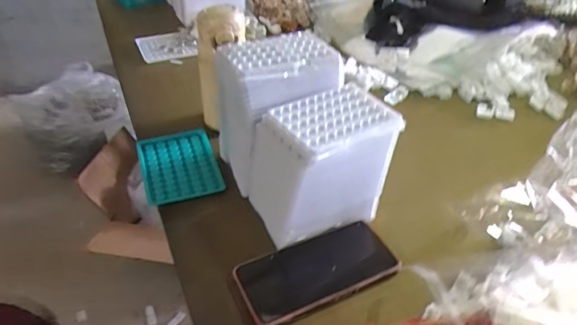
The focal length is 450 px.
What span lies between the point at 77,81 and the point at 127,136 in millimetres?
567

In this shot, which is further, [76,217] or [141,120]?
[76,217]

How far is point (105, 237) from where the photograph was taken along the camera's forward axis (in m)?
1.175

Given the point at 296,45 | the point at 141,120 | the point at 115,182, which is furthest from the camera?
the point at 115,182

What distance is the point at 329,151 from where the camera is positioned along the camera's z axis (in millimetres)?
435

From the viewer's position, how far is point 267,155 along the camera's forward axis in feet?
1.610

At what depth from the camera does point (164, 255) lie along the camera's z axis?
1095mm

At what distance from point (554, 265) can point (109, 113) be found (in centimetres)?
143.6

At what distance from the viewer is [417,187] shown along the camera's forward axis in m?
0.785

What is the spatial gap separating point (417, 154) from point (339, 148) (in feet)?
1.150

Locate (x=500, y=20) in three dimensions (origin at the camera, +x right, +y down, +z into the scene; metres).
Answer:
(0.450, -0.301, 0.958)

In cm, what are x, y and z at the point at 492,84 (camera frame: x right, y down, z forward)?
(34.2, -13.1, 75.8)

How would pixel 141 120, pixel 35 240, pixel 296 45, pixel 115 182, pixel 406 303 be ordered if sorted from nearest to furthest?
pixel 406 303
pixel 296 45
pixel 141 120
pixel 115 182
pixel 35 240

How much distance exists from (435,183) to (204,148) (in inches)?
16.04

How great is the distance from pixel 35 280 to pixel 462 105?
1.387 metres

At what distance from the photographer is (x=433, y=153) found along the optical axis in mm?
747

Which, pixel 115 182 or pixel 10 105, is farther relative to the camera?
pixel 10 105

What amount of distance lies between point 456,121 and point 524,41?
244 mm

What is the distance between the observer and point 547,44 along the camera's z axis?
86.4cm

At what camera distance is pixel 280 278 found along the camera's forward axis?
0.477 m

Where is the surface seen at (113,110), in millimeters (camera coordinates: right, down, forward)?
(-591, -177, 1531)

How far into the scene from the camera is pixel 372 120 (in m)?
0.477

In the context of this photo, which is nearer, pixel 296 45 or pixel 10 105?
pixel 296 45
